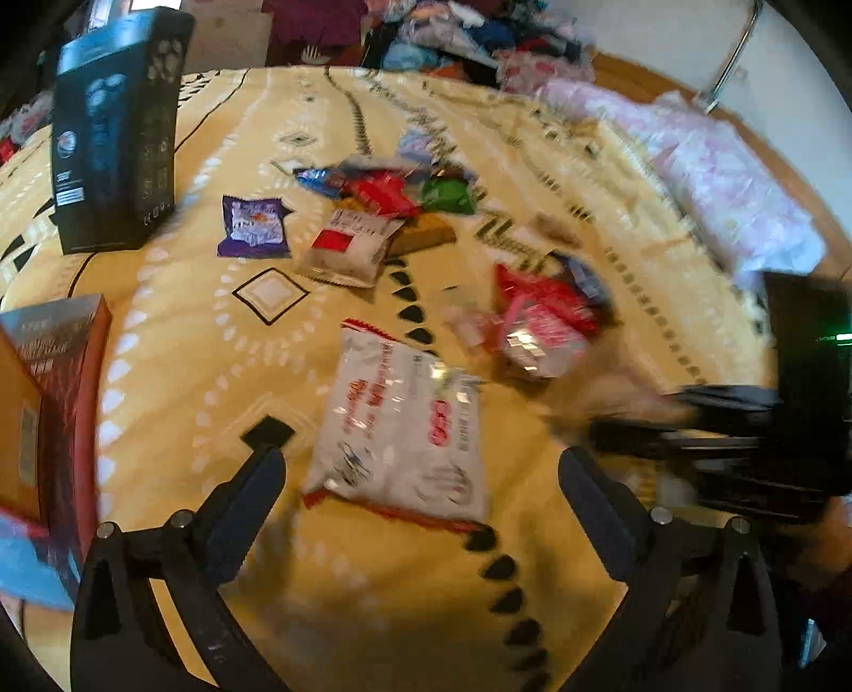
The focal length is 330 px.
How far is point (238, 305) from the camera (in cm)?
17.1
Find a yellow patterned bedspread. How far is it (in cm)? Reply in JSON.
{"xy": [350, 599], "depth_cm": 10.2}
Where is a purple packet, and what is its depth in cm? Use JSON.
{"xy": [255, 234], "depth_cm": 20.3}
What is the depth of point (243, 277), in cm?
18.4
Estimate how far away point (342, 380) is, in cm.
14.5
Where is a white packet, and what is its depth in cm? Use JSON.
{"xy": [398, 443], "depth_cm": 13.5}
